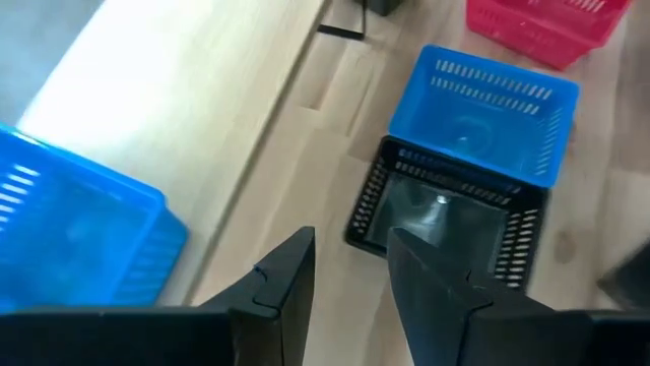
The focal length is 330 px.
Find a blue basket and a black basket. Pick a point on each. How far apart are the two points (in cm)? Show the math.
Blue basket: pixel (483, 112), depth ≈ 37.5 cm
Black basket: pixel (450, 174), depth ≈ 32.8 cm
Gap across the image ≈ 9.2 cm
Depth gap = 37.5 − 32.8 = 4.7 cm
Total distance = √(gap across the image² + depth gap²) = √(9.2² + 4.7²) = 10.3 cm
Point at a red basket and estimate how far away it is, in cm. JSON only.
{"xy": [554, 29], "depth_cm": 33.8}
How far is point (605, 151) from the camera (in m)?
0.347
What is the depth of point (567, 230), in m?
0.326
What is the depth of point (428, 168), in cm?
33.4
